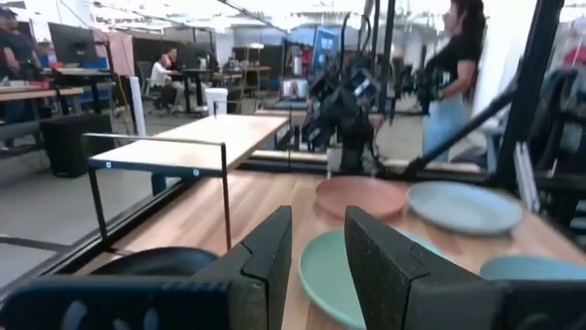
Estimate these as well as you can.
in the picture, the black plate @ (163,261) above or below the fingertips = below
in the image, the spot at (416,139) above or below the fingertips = above
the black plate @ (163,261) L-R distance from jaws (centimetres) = 18.9 left
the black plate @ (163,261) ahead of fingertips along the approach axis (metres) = 0.235
